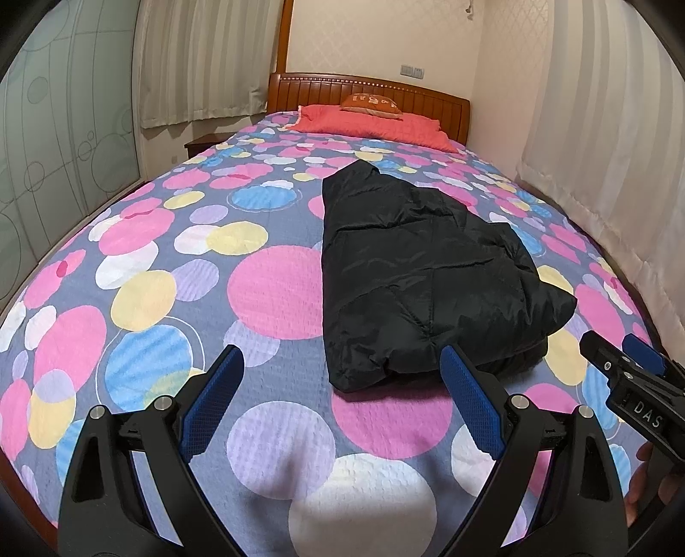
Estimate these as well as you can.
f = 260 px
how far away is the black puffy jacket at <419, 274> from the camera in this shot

22.5 cm

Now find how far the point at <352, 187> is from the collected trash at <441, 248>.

I'd need a view that shows the collected trash, and this one doesn't.

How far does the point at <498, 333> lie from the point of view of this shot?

17.9 cm

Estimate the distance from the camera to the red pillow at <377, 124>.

128.3 cm

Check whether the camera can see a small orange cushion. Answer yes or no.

Yes

